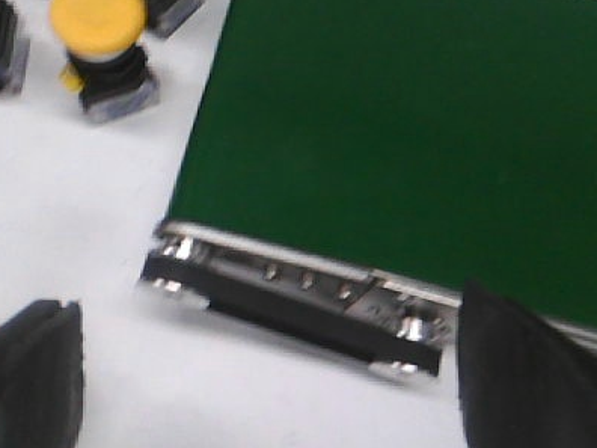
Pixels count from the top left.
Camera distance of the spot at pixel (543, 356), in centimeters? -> 10
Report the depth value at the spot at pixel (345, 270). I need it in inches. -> 11
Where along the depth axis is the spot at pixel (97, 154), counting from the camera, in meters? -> 0.35
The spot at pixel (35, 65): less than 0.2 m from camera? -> no
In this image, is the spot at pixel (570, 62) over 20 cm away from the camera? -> yes
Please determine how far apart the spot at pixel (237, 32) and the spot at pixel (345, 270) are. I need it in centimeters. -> 11
